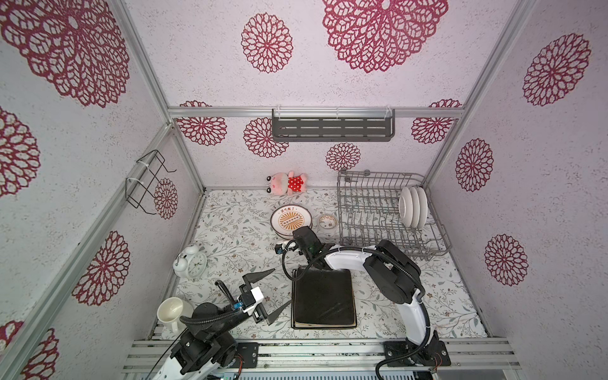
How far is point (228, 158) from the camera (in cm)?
113.9
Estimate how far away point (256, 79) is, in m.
0.87
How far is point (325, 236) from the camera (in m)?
1.05
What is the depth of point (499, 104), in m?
0.81
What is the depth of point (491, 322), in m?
0.86
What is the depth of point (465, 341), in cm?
79.0
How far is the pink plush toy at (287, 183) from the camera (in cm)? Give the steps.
Endpoints: (267, 183), (307, 183)
Actual size ~ 19.7 cm
Apparent size = 307 - 267 = 40 px
Focal length ~ 240 px
Distance = focal length * actual size / apparent size = 240 * 19.7 / 40 = 118.2 cm
